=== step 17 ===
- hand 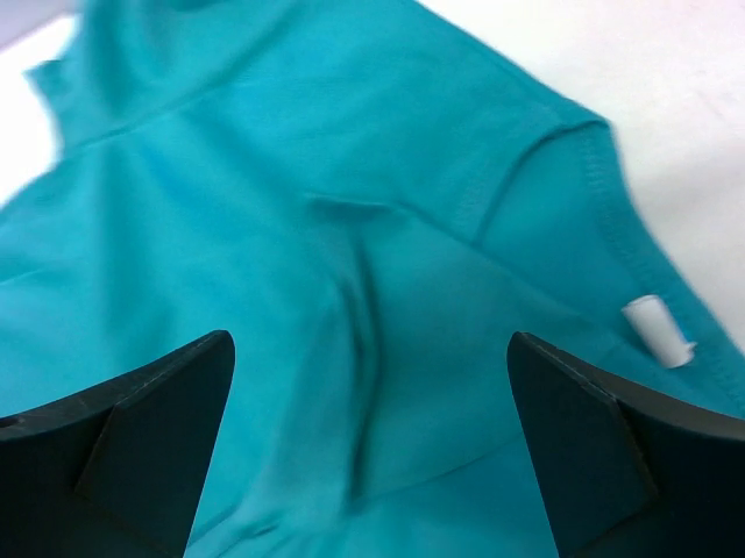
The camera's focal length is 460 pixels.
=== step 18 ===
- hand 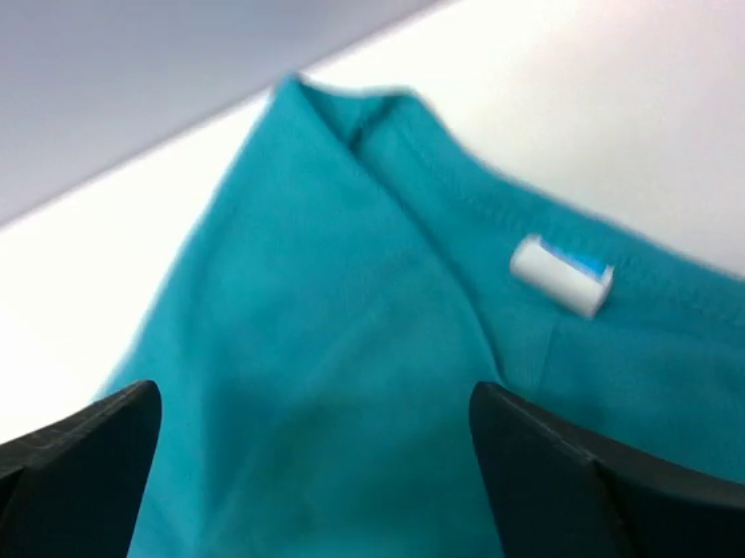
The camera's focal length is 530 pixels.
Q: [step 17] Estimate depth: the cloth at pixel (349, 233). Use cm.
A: About 20.1 cm from the camera.
